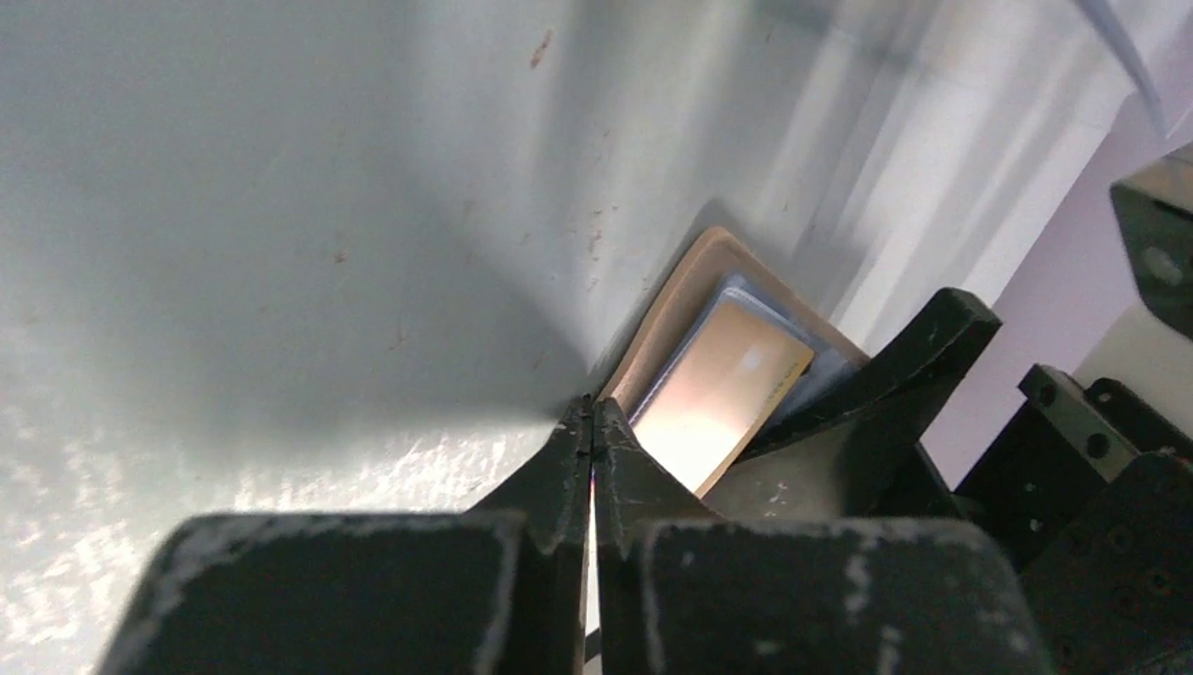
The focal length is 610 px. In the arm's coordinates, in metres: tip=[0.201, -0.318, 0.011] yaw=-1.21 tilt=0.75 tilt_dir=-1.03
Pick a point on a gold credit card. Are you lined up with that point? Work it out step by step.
Gold credit card: pixel (743, 359)
Where the gripper would land, going straight down: (583, 406)
Error right in the image ≈ 0.047 m
Error up in the image ≈ -0.005 m, ignoring height (the point only appears above the landing spot because of the viewpoint)
Image right, in the arm's axes = (cos(yaw), sin(yaw)) = (cos(-1.21), sin(-1.21)) = (0.353, -0.936)
Image up, in the arm's axes = (-sin(yaw), cos(yaw)) = (0.936, 0.353)
Move = error right × image right + error up × image up = 0.047 × (0.353, -0.936) + (-0.005) × (0.936, 0.353) = (0.012, -0.046) m
Goal = tip + move = (0.201, -0.318) + (0.012, -0.046) = (0.213, -0.364) m
Distance to move = √(0.012² + (-0.046)²) = 0.048 m
Lined up (within 0.02 m)? 0.048 ≥ 0.02, so no
